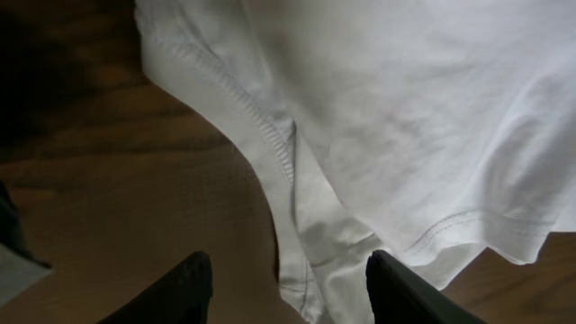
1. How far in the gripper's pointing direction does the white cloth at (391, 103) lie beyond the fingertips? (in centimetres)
It's 5.6 centimetres.
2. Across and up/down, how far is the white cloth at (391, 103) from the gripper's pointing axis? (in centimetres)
Move the gripper 4.5 centimetres right and 3.9 centimetres up.
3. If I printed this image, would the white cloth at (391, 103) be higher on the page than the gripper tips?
Yes.
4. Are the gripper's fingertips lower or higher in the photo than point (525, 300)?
The gripper's fingertips are higher in the photo.
